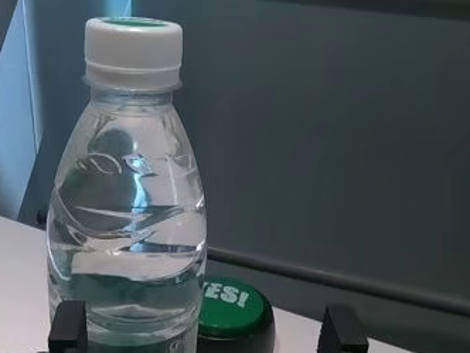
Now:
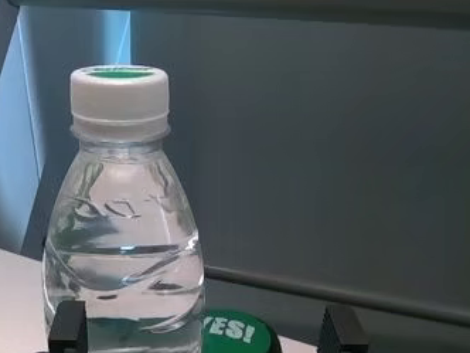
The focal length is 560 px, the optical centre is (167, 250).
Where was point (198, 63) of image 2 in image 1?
[199, 45]
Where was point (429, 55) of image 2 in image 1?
[428, 48]
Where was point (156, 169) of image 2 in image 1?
[167, 124]
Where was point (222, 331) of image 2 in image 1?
[217, 295]
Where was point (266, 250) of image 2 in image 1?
[258, 235]
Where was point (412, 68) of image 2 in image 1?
[410, 60]
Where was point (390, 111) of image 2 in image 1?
[386, 101]
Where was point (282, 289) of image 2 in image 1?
[272, 272]
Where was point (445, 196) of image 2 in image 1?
[436, 188]
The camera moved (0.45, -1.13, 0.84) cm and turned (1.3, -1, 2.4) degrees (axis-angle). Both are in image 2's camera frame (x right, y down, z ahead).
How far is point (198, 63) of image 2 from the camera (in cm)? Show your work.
In image 1: (199, 45)
Lens distortion: small
Corrected for the turn = (199, 45) rotated by (-1.3, 1, -2.4) degrees = (200, 58)
Parallax in y = 58 − 63 = -5 px, too small to triangulate
Depth ≈ 87.1 cm
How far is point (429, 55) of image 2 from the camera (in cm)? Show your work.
In image 1: (428, 48)
Lens distortion: small
Corrected for the turn = (428, 48) rotated by (-1.3, 1, -2.4) degrees = (429, 50)
Parallax in y = 50 − 55 = -5 px, too small to triangulate
Depth ≈ 74.9 cm
